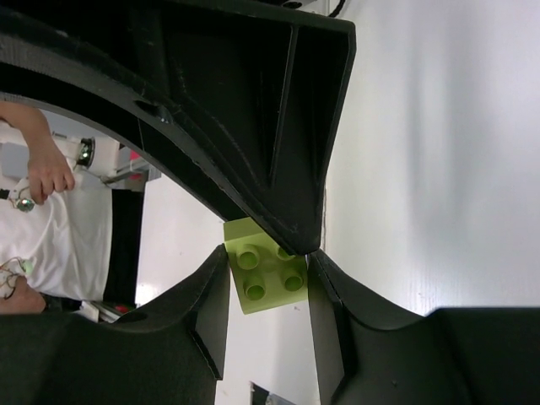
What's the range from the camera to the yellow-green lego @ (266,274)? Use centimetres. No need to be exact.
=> Approximately 14 centimetres.
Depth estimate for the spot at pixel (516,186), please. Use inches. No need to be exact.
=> Roughly 11 inches from the viewpoint.
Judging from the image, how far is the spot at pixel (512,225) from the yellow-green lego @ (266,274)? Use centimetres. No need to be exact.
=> approx 26 centimetres
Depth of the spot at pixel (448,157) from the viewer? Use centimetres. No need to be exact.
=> It's roughly 33 centimetres from the lens.
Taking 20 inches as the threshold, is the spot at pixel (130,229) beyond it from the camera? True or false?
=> True.
